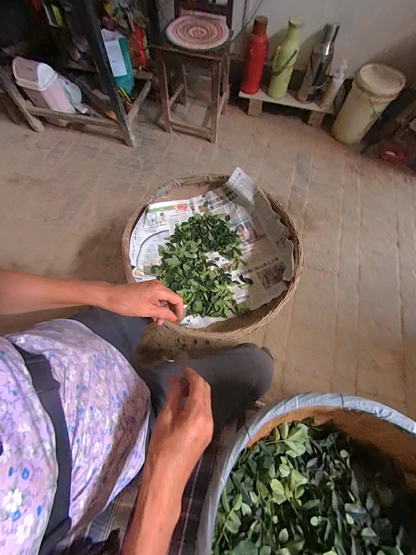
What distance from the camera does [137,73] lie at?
1446 mm

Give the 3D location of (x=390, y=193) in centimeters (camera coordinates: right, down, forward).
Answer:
(130.6, -59.7, 142.1)

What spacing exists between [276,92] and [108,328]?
1.997m

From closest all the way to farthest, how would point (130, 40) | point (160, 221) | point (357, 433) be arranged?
point (357, 433) < point (160, 221) < point (130, 40)

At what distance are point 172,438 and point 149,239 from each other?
26.19 inches

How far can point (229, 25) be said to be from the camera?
47.30 inches

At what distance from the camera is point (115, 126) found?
1.446 meters

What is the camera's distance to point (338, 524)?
0.317m

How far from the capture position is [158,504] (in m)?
0.208

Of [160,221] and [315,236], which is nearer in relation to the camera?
[160,221]

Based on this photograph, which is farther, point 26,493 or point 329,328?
point 329,328

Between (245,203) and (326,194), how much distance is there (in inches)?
37.27

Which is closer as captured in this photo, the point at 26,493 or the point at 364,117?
the point at 26,493

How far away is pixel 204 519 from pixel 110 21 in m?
2.102

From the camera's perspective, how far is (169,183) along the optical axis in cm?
75.8

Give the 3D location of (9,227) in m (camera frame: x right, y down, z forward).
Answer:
(-1.332, -0.338, 1.331)

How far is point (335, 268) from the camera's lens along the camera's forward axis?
1.234m

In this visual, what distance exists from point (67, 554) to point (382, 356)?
4.366 feet

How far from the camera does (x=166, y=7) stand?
1.250 m

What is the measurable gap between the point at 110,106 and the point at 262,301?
69.59 inches

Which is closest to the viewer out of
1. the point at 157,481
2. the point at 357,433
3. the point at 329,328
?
the point at 157,481

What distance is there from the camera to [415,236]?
1274mm

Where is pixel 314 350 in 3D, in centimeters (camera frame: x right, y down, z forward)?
(57.4, 39.0, 106.9)
